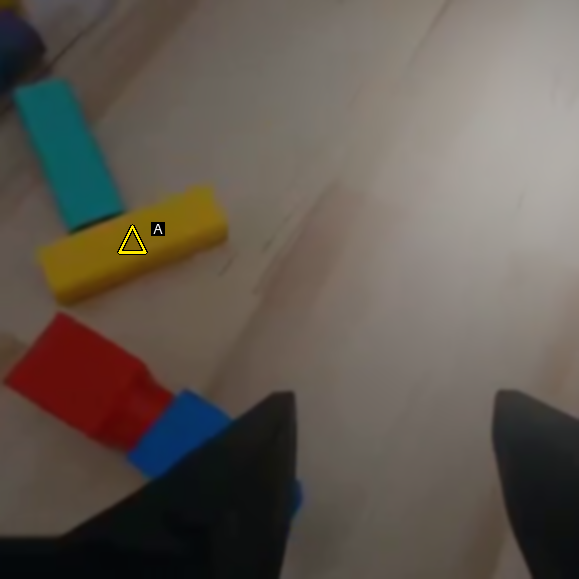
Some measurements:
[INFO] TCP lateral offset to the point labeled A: left: 100 millimeters
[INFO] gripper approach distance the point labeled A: 141 millimeters
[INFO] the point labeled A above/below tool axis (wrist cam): up: 4 millimeters
